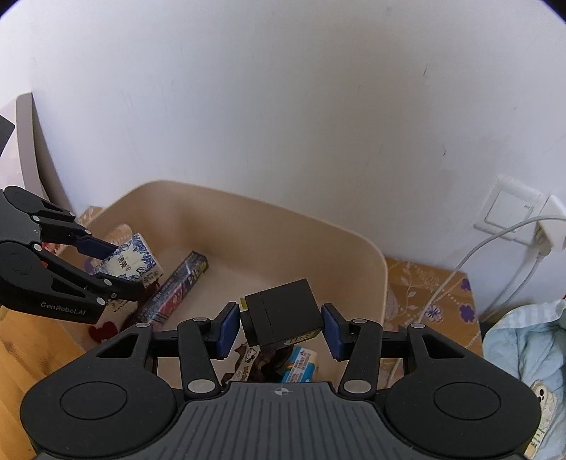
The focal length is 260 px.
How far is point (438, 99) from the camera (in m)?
0.222
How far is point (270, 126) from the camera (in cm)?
29.3
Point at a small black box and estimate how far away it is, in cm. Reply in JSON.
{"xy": [282, 317], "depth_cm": 11.0}
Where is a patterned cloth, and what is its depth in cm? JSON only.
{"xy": [413, 283], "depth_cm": 34.3}
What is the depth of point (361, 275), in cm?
24.0
